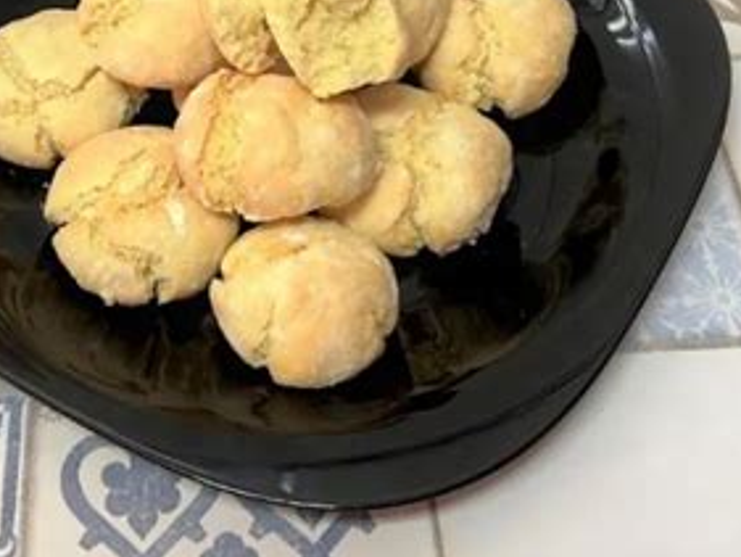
> What width must the gripper clear to close on the golden brown cookie at [272, 146]?
a) 11.9 centimetres
b) 5.9 centimetres
b)
> What depth would a depth sensor at the camera report for the golden brown cookie at [272, 146]?
a) 66.3 centimetres
b) 30.8 centimetres
a)
> What is the true 3D distance from the golden brown cookie at [272, 146] to the black square plate at [452, 307]?
a) 7.7 centimetres
b) 15.6 centimetres
c) 3.8 centimetres
d) 1.9 centimetres
a)
